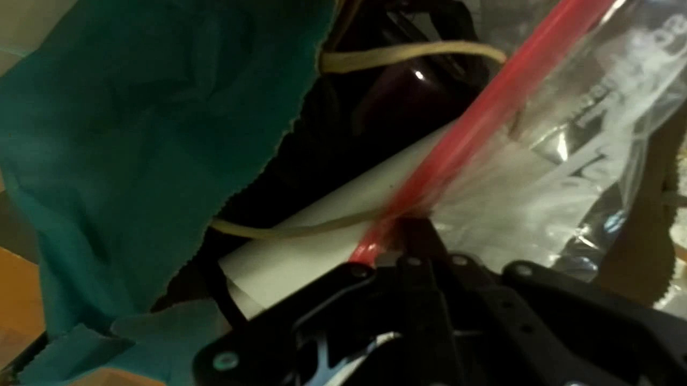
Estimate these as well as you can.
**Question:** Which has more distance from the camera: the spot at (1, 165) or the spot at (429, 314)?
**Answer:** the spot at (1, 165)

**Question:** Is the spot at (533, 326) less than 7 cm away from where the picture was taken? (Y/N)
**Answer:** N

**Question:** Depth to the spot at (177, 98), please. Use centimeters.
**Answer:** 18.4 cm

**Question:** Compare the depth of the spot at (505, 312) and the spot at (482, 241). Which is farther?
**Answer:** the spot at (482, 241)

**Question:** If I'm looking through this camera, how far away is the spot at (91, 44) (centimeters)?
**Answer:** 17.3 cm

